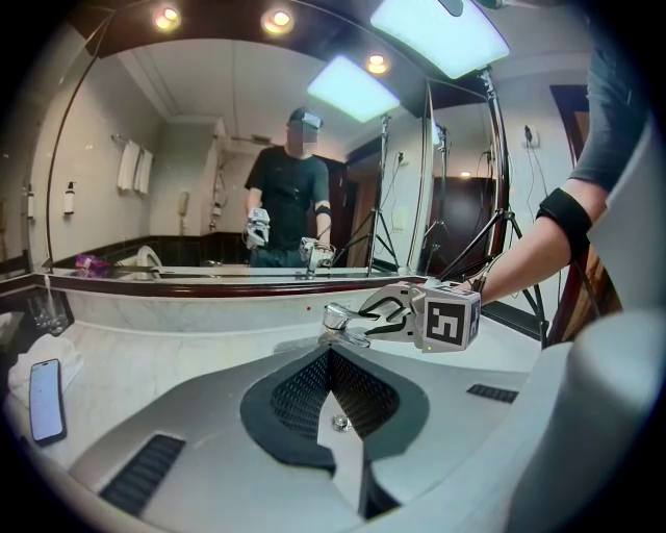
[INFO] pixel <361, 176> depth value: 185 cm
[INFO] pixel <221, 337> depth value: 31 cm
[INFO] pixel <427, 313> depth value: 19 cm
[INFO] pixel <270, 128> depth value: 143 cm
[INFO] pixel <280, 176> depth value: 86 cm
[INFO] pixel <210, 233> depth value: 161 cm
